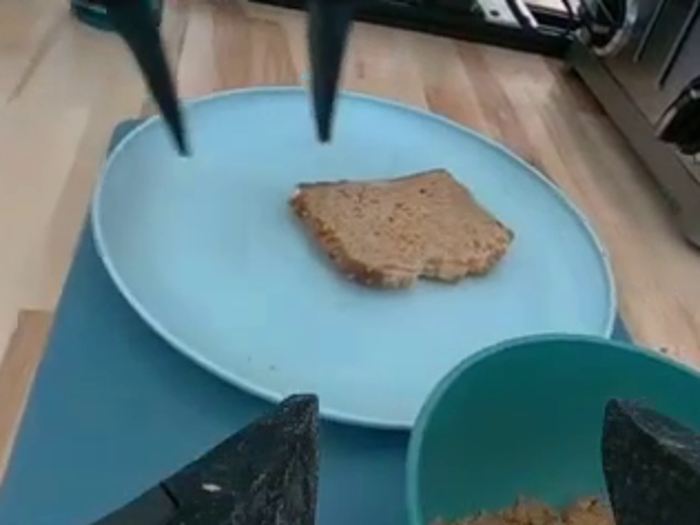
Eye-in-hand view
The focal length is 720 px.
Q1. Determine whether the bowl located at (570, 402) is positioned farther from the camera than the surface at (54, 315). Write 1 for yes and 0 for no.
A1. 0

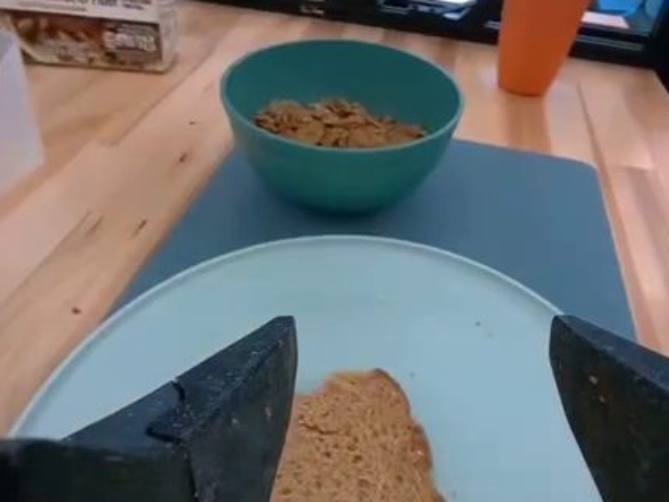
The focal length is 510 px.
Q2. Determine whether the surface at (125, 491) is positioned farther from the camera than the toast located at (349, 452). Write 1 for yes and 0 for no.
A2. 0

